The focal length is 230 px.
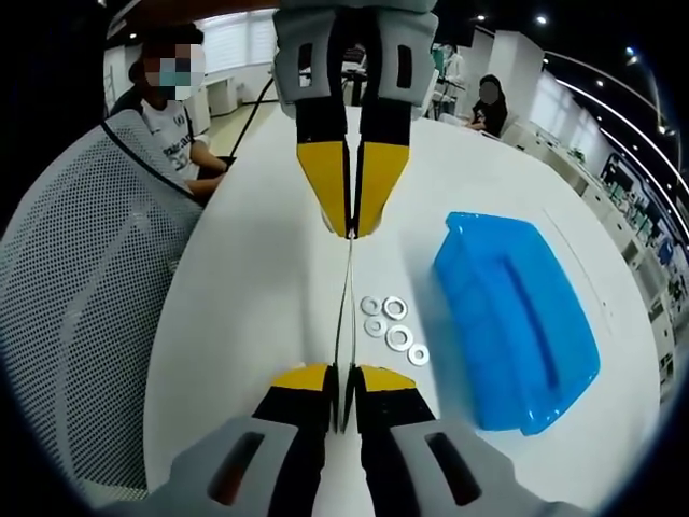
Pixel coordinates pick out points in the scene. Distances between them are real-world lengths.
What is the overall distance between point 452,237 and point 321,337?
0.393 ft

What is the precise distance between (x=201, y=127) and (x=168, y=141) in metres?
2.797

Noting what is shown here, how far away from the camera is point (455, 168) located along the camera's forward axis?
0.349m

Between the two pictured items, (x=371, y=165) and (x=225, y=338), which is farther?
(x=225, y=338)

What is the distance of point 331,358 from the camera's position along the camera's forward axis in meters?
0.137

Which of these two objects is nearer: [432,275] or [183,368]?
[183,368]

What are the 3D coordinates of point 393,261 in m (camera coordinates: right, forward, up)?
(0.040, 0.194, 0.002)

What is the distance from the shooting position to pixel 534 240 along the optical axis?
172 millimetres

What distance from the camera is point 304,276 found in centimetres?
17.5

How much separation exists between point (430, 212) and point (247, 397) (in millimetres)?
251

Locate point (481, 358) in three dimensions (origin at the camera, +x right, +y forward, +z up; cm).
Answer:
(8.8, 12.1, -6.2)

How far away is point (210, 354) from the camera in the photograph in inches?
4.91

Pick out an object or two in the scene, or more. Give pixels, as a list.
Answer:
- tweezers (348, 285)

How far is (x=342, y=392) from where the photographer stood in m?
0.128

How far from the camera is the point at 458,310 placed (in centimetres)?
15.5

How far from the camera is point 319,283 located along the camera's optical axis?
0.565ft

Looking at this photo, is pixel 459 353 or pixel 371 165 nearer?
pixel 371 165
